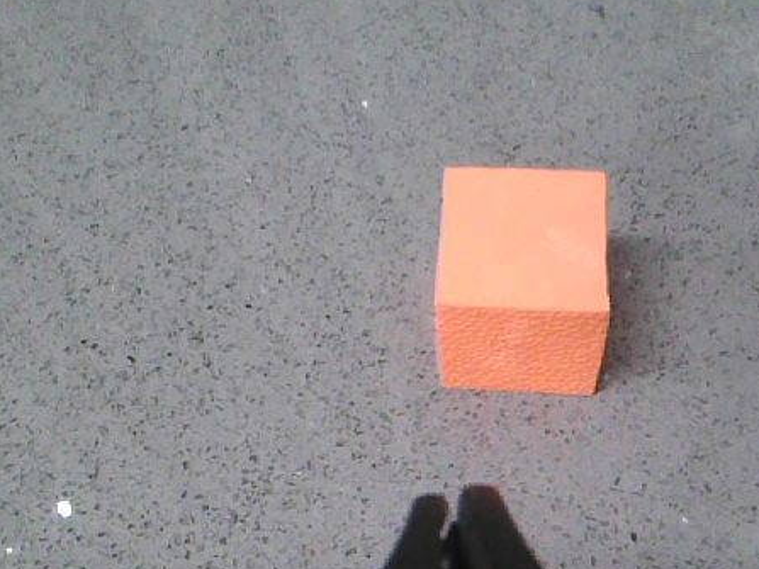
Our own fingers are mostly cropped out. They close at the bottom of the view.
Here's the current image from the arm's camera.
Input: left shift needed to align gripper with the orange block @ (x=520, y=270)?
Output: no
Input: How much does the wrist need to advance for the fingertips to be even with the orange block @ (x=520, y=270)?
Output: roughly 17.1 cm
